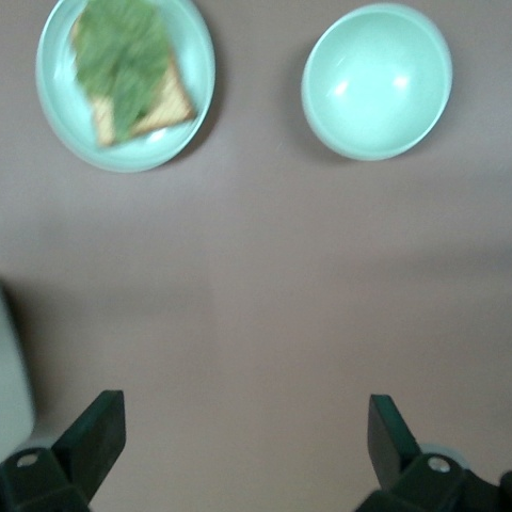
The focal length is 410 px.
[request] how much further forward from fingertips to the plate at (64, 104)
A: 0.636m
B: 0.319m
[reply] B
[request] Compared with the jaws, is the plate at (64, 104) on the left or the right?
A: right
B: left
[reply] B
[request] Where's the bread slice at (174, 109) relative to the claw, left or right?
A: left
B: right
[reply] A
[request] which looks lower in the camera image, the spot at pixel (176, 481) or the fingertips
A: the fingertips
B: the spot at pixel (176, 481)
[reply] B
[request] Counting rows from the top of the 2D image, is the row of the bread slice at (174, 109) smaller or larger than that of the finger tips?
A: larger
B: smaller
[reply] B
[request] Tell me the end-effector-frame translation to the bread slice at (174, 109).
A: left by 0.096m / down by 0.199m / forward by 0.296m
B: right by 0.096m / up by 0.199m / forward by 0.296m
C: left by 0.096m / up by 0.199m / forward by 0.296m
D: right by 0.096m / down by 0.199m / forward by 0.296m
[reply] C
